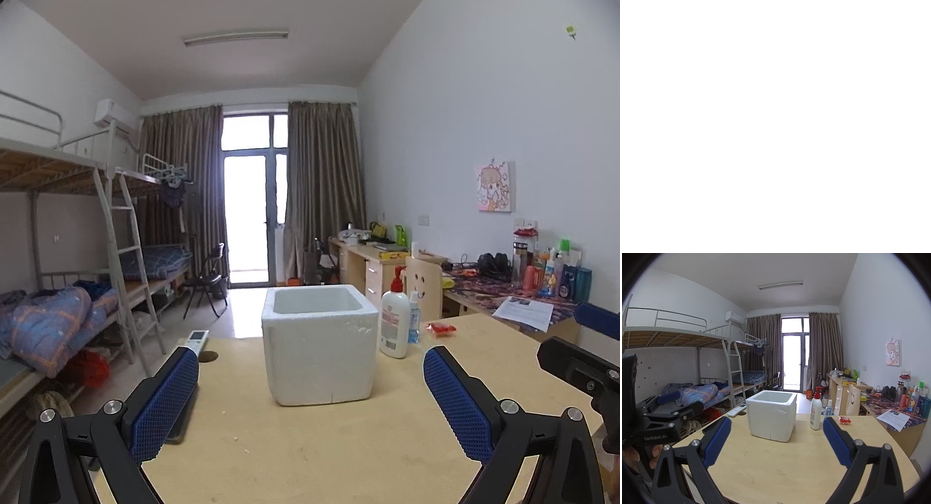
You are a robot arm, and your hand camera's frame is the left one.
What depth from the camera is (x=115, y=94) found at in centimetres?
250.2

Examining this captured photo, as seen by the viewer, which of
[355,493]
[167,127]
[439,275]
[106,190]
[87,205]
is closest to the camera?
[355,493]

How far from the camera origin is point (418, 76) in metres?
1.99

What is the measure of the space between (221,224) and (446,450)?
3.77 metres

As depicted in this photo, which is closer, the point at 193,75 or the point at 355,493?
the point at 355,493

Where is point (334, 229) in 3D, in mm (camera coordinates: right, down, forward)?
(341, -317, 3852)

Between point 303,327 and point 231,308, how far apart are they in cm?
285.3

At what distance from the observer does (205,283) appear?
2.77 metres

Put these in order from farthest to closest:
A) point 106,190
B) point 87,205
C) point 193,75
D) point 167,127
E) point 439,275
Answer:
1. point 167,127
2. point 193,75
3. point 87,205
4. point 106,190
5. point 439,275

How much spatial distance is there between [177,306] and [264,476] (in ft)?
10.69

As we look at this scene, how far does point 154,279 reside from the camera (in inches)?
103.65

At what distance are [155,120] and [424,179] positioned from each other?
3.81m

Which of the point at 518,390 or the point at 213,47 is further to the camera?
the point at 213,47

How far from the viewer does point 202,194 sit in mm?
3548

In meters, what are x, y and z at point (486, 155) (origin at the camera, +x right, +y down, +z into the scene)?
(1.102, -0.628, 1.382)

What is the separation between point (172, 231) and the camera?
3565mm

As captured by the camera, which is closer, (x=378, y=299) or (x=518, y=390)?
(x=518, y=390)

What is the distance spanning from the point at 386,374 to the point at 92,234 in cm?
330.3

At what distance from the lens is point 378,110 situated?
304.1 centimetres

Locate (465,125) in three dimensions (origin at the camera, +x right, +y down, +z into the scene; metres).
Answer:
(1.076, -0.901, 1.543)

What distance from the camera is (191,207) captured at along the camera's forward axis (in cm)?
336.5

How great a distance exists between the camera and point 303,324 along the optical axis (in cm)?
37.6

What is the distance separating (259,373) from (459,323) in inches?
22.88
